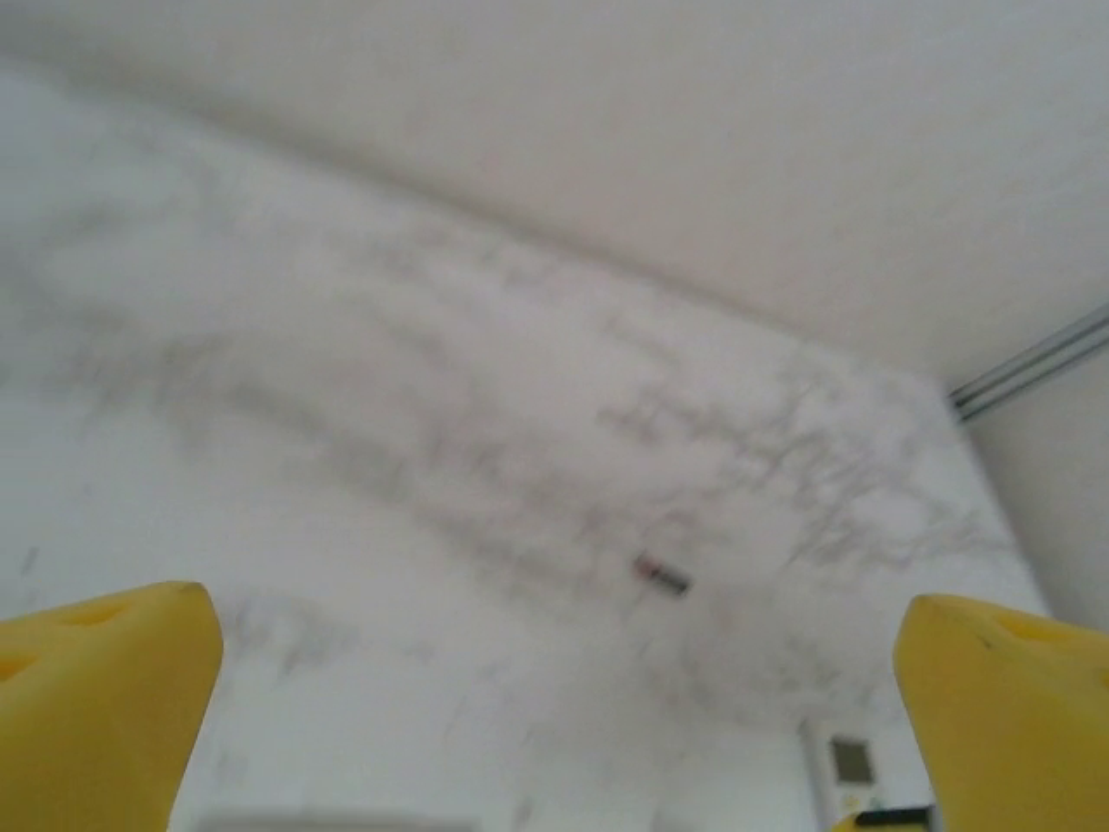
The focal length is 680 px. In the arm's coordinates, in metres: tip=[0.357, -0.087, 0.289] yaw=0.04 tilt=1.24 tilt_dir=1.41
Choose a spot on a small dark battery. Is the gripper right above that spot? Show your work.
Small dark battery: pixel (661, 576)
Going straight down, the gripper lands at: (235, 828)
Error right in the image ≈ 0.231 m
Error up in the image ≈ 0.165 m
Image right, in the arm's axes = (cos(yaw), sin(yaw)) = (cos(0.04), sin(0.04)) = (0.999, 0.040)
Image up, in the arm's axes = (-sin(yaw), cos(yaw)) = (-0.040, 0.999)
Move = error right × image right + error up × image up = 0.231 × (0.999, 0.040) + 0.165 × (-0.040, 0.999) = (0.224, 0.174) m
Target = tip + move = (0.357, -0.087) + (0.224, 0.174) = (0.581, 0.087) m
Length of the move = √(0.224² + 0.174²) = 0.284 m
Lined up (within 0.02 m)? 0.284 ≥ 0.02, so no
